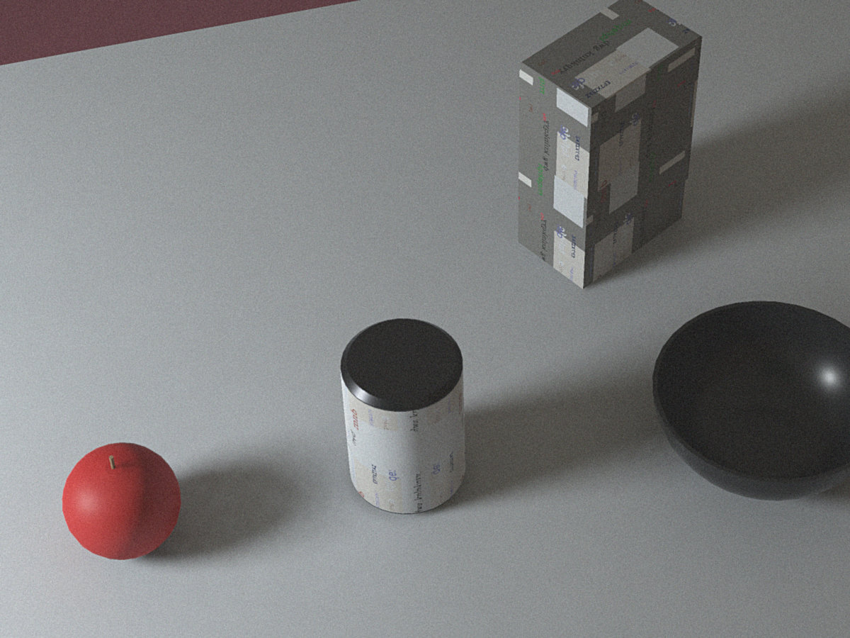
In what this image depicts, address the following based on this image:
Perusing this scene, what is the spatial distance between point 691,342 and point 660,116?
0.155m

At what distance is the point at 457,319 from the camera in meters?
1.305

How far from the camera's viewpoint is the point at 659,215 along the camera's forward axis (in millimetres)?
1338

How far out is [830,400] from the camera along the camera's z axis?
4.027 feet

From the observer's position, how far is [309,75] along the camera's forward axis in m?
1.484

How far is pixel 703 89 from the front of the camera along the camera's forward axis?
1459 millimetres

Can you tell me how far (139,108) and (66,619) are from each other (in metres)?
0.468

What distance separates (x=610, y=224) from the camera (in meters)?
1.296

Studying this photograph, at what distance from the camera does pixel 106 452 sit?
1.152 metres

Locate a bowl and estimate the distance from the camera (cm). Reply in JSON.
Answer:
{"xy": [758, 398], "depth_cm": 124.3}

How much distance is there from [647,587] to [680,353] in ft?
0.530

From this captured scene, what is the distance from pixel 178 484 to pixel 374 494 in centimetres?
12.2

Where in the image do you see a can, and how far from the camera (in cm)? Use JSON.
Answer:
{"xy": [404, 415], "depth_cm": 111.6}

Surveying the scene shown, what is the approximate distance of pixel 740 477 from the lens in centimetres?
113.6

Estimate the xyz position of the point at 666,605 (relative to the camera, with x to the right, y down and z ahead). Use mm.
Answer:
(146, 173, 1142)

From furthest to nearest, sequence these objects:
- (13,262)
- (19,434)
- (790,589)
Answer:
(13,262) → (19,434) → (790,589)

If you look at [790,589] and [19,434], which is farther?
[19,434]

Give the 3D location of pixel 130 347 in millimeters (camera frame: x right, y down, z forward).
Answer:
(-202, 20, 1296)

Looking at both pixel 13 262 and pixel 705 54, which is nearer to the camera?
pixel 13 262
